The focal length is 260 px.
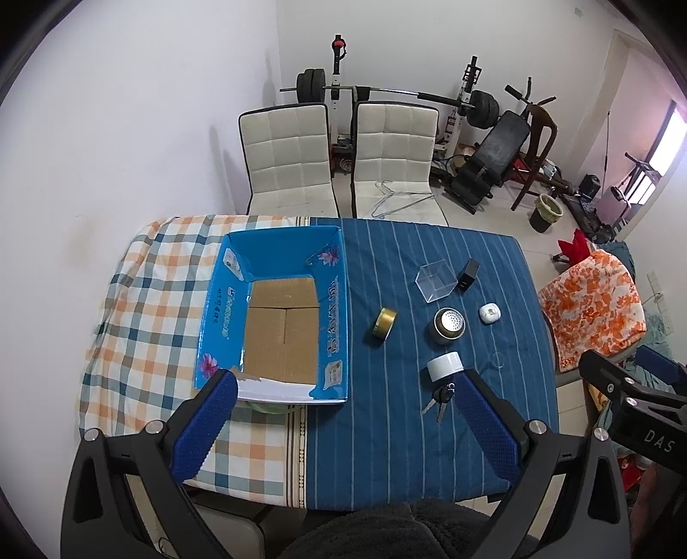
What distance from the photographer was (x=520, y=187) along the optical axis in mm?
2014

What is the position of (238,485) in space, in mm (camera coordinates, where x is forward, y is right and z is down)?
(365, -200, 361)

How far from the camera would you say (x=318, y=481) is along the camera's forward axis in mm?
385

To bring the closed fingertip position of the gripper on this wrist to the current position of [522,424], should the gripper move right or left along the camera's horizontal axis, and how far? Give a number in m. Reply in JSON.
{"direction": "right", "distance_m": 0.063}

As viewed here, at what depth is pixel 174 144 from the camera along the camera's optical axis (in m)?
0.68

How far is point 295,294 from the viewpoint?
56.1 centimetres

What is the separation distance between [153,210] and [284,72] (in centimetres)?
179.3

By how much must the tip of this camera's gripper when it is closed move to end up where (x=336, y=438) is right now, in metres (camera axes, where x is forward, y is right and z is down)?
(0.297, -0.016, 0.230)

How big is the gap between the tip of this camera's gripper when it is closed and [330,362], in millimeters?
326

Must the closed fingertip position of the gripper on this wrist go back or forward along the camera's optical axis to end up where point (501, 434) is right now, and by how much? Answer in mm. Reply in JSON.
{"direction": "back", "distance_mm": 59}

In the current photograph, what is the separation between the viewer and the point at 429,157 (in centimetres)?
111.9

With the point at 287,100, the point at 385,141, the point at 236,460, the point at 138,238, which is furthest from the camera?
the point at 287,100

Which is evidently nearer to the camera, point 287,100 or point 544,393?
point 544,393

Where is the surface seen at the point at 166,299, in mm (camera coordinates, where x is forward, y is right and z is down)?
(548, -449, 18)

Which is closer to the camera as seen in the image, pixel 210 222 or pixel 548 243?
pixel 210 222

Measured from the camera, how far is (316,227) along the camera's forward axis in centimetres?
51.9

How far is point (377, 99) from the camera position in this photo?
165.5 cm

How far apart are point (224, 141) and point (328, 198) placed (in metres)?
0.62

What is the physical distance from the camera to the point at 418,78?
154.5cm

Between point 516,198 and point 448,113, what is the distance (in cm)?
90.8

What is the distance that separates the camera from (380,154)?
3.628ft

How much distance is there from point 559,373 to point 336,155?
1.99 meters

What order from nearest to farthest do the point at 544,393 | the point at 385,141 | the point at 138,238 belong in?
the point at 544,393
the point at 138,238
the point at 385,141

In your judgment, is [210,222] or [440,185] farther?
[440,185]

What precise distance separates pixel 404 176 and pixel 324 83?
1045 millimetres

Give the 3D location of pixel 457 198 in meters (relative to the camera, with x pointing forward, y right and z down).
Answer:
(1.752, 0.831, -0.699)

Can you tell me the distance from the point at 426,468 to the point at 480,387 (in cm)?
43.0
